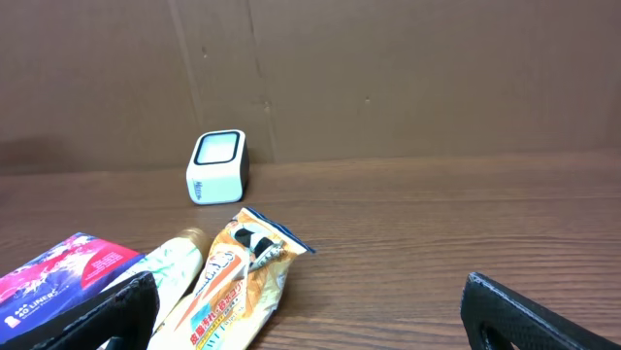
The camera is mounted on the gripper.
<question>How far is it, along the gripper's heading, from the fingertips to the Pantene tube seen at (173, 262)?
A) 19cm
B) 83cm
C) 173cm
D) 40cm</question>
<answer>A)</answer>
<question>distance left right from fingers to the Pantene tube seen at (173, 262)?
A) right 15cm
B) left 15cm</question>
<answer>B)</answer>
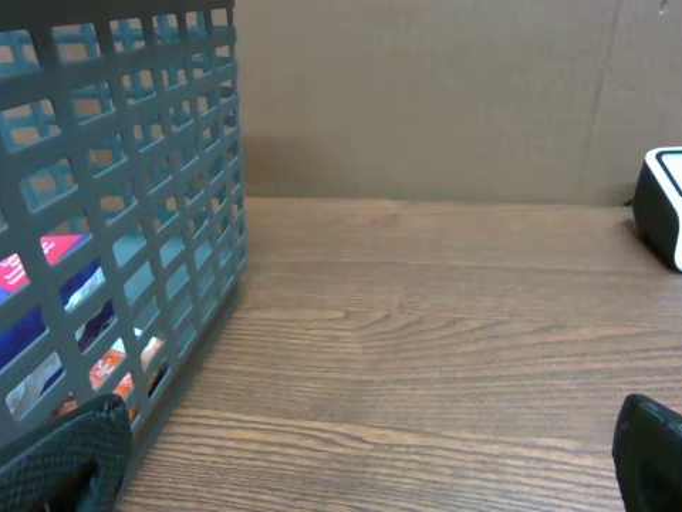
<question>How far is it, along the gripper's heading, from the fingertips to the grey basket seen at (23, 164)?
A) 36cm
B) 8cm
C) 22cm
D) 13cm</question>
<answer>B)</answer>
<question>distance left right from fingers to the grey basket?
A) left 12cm
B) right 12cm</question>
<answer>A)</answer>
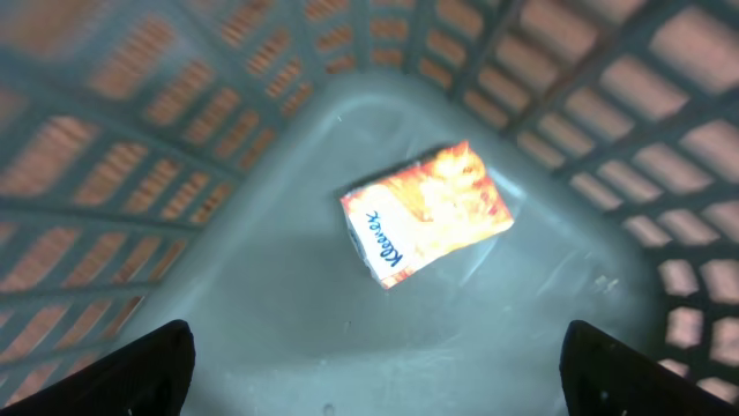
<question>How far is it, along the gripper's heading, from the fingertips to the grey basket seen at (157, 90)?
A) 11cm
B) 19cm
C) 6cm
D) 32cm</question>
<answer>C)</answer>
<question>distance left right from fingers to the grey basket?
A) right 7cm
B) left 7cm</question>
<answer>B)</answer>
